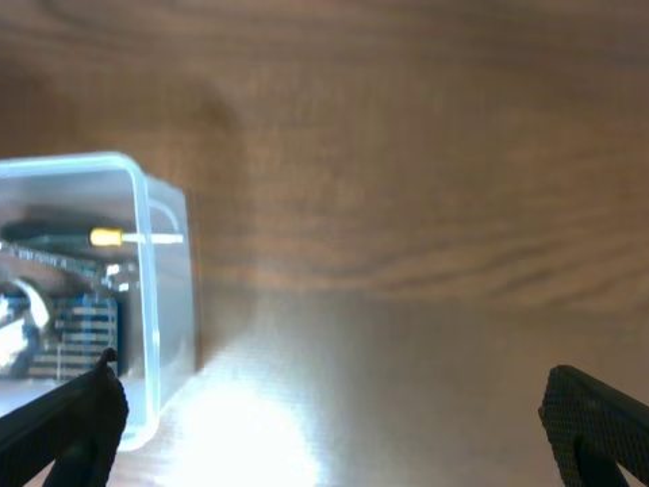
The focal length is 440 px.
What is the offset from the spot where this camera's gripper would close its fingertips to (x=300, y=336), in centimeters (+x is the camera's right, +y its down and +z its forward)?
(-2.0, 4.2, 26.7)

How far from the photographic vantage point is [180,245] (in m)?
0.361

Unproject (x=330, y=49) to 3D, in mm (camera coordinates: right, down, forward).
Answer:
(5, -160, 361)

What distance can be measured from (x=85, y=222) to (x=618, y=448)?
1.323 feet

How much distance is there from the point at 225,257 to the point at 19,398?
222 mm

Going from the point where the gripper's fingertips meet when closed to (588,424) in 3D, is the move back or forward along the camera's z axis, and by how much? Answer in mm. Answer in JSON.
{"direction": "back", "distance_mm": 19}

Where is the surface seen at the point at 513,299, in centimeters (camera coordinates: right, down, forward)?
(15.0, 4.5, 34.6)

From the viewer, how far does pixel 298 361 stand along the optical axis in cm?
36.3

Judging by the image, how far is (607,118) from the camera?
13.35 inches

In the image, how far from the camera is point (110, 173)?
37.4 cm

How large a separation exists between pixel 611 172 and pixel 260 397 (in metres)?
0.335

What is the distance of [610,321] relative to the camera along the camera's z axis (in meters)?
0.338

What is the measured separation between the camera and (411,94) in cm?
35.4

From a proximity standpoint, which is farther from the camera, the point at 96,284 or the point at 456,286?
the point at 96,284

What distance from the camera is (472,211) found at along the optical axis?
13.75 inches

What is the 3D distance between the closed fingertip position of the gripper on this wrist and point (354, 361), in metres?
0.271

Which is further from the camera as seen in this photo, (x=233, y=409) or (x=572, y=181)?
(x=233, y=409)

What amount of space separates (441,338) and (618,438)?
28.9cm

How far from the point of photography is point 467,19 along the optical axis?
350 millimetres

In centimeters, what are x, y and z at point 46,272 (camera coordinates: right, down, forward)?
(-24.2, 2.5, 38.3)

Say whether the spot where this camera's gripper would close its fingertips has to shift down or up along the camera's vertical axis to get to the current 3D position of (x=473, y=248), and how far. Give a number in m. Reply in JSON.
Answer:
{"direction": "up", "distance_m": 0.031}

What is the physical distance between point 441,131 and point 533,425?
245 millimetres

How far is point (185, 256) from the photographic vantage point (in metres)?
0.368

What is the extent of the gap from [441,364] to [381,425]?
69 millimetres
